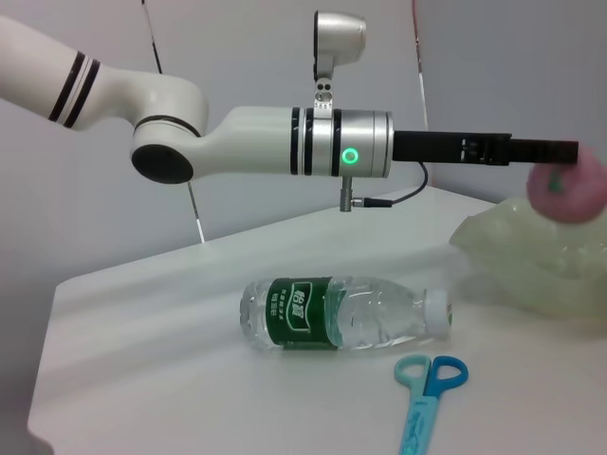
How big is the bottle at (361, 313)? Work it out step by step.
True span ≈ 18.4 cm
Endpoints: (241, 313), (450, 313)
Apparent span = 450 − 241 = 209 px
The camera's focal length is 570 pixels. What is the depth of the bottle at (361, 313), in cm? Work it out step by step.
Depth = focal length × true span / apparent span = 570 × 18.4 / 209 = 50.2 cm
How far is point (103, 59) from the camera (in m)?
0.80
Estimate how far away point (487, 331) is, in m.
0.48
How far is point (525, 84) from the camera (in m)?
0.71
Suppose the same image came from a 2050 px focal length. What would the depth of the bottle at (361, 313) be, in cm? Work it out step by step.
Depth = focal length × true span / apparent span = 2050 × 18.4 / 209 = 180.5 cm
